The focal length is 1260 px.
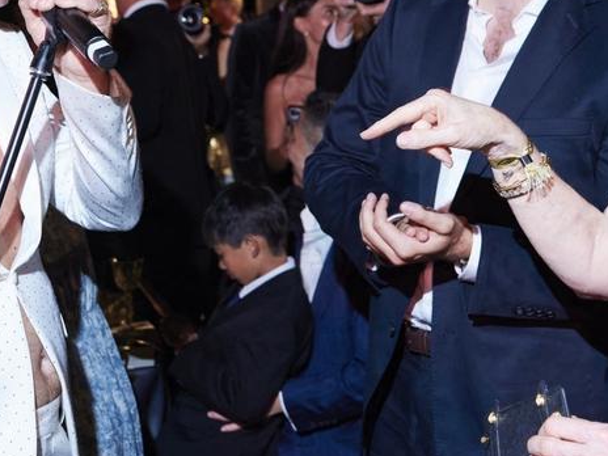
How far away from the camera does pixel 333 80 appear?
640cm

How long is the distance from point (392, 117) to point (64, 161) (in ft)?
2.73

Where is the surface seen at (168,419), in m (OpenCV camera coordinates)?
(-0.48, 0.68, 4.54)

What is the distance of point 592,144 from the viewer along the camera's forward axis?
2.80 metres

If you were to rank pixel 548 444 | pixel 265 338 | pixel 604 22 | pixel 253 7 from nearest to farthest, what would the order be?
pixel 548 444 < pixel 604 22 < pixel 265 338 < pixel 253 7

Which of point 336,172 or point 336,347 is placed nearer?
point 336,172

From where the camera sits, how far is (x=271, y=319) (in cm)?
437

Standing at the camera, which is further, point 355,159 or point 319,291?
point 319,291

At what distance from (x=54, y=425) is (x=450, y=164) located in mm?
938

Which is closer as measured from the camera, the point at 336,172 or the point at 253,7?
the point at 336,172

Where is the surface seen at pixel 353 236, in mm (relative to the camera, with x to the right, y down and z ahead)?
(119, 20, 3054)

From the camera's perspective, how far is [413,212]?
8.56 ft

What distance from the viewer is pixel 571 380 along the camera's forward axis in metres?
2.81

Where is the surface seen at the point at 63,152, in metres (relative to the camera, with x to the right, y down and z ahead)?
(-0.54, -0.17, 2.83)

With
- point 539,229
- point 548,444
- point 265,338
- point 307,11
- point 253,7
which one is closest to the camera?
point 548,444

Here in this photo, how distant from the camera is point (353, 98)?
3274 millimetres

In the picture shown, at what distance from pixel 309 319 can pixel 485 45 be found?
1595 mm

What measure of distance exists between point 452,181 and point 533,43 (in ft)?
1.25

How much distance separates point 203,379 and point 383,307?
4.69ft

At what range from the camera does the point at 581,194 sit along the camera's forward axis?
9.12 ft

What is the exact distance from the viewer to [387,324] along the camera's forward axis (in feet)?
9.90

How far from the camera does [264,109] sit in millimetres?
7505

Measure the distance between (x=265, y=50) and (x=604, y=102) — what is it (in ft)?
17.4
